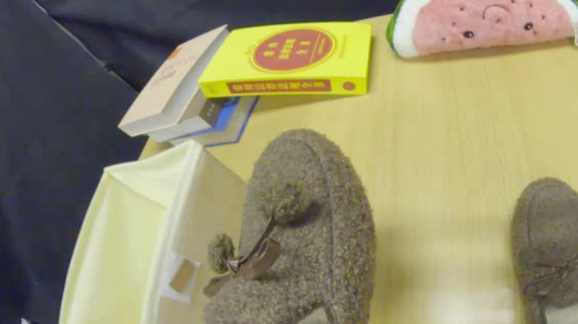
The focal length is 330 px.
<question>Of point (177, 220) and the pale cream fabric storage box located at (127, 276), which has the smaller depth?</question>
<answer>point (177, 220)</answer>
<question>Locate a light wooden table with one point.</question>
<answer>(475, 125)</answer>
